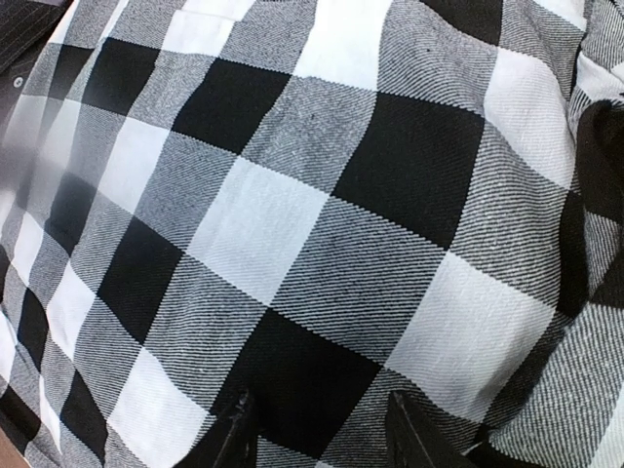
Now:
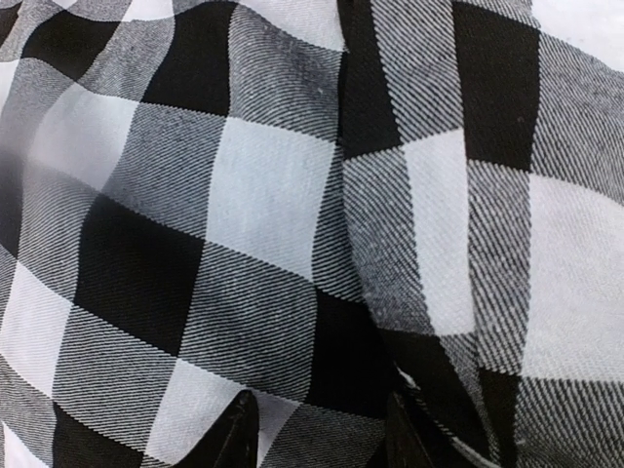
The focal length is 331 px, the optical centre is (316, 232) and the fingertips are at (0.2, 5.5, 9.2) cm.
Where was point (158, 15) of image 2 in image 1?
[348, 80]
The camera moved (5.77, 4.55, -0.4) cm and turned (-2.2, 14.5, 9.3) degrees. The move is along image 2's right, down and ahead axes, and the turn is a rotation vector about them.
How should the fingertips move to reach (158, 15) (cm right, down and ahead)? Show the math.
In image 1: (348, 80)
Lens distortion: too large to triangulate
Depth by eye ~ 11.0 cm
Right of the camera ~ -6.8 cm
Down from the camera ~ -9.4 cm
Offset = (right, down, depth) - fingertips = (-6.8, -9.4, 11.0) - (0.2, 5.5, 9.2) = (-7.0, -14.9, 1.8) cm
Between the fingers? no
